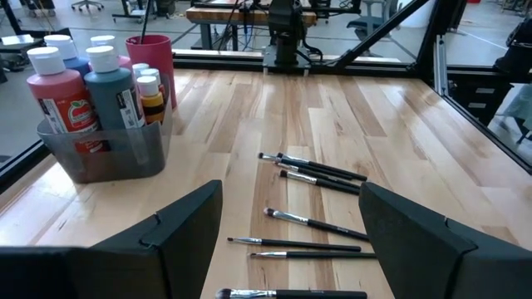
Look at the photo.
To list the dark handle at (312, 223) after the red cup at (152, 53) when naming things across the image from one edge to the other, which edge, left or right, do you begin at?
left

If the next step is backing off from the dark handle at (312, 223), which way, left or right in the camera image, should the gripper head?
left

If they were exactly equal in size, which would fill less of the frame: the red cup at (152, 53) or the dark handle at (312, 223)?
the red cup

Flicking between left and right images of a stereo camera here, which would appear to jump more: the red cup at (152, 53) or the dark handle at (312, 223)?
the dark handle

Which side of the translucent grey rectangular plastic bin at (134, 158) do I nudge, right or left, so it ends up farther from the middle of the image?
right

